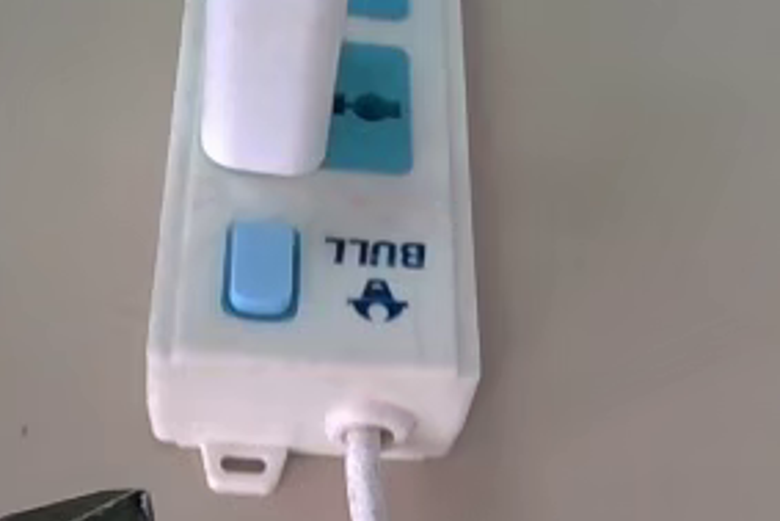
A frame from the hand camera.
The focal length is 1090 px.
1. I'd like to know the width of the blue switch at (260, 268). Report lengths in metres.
0.012
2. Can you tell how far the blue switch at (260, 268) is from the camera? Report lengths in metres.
0.182
